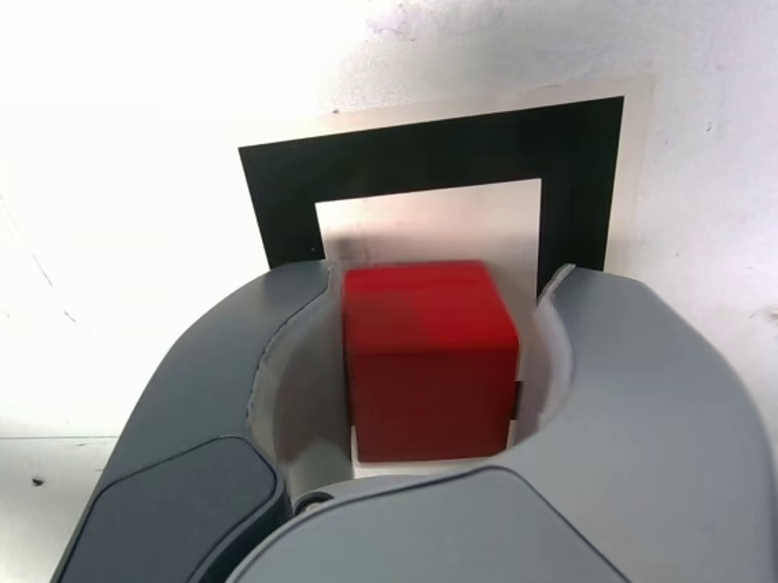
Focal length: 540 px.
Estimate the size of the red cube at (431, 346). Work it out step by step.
Physical size ≈ 5.3 cm
Edges: (426, 265), (439, 458)
Size in the image = √((439 − 426)² + (458 − 265)²) = 193 px
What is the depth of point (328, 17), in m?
0.125
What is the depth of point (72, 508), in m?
0.257
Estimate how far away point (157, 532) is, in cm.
6.7
